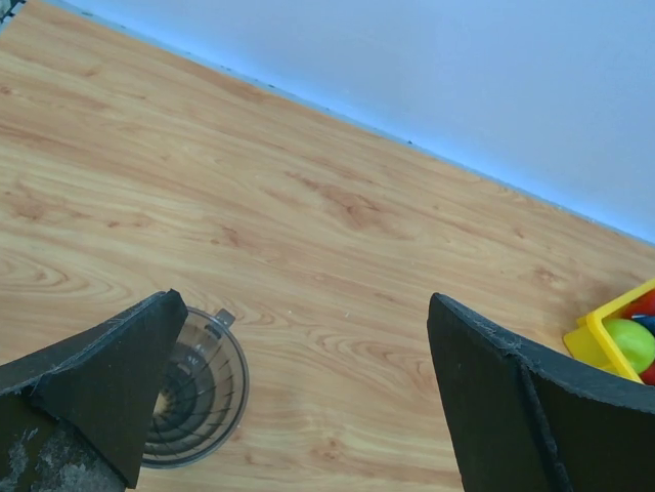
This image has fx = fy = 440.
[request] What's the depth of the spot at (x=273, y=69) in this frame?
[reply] 595 millimeters.
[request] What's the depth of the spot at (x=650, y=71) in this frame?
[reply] 580 millimeters.
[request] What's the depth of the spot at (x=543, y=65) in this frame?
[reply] 579 millimeters.
